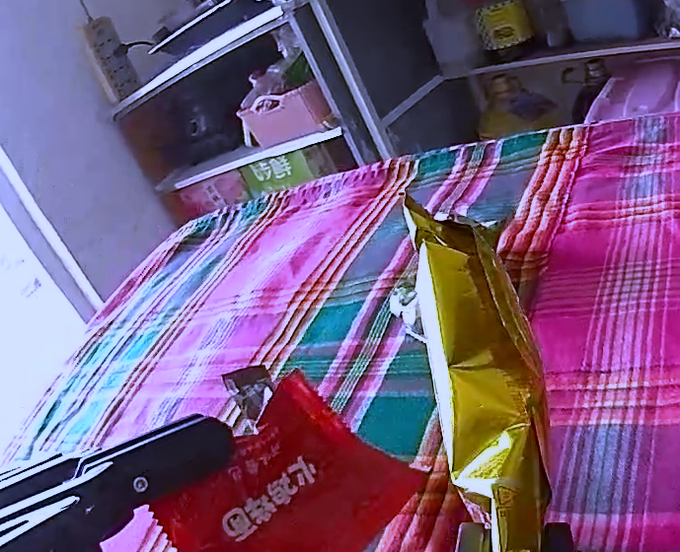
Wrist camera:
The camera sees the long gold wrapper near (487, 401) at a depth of 120 mm.
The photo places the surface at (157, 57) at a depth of 1492 mm.
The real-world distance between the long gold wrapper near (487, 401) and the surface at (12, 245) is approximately 1641 mm.
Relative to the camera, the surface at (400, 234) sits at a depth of 405 mm.
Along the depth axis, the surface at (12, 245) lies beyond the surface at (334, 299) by 1090 mm.
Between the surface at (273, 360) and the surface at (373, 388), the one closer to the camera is the surface at (373, 388).
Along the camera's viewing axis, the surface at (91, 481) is 158 mm out.
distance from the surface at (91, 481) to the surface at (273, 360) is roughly 198 mm
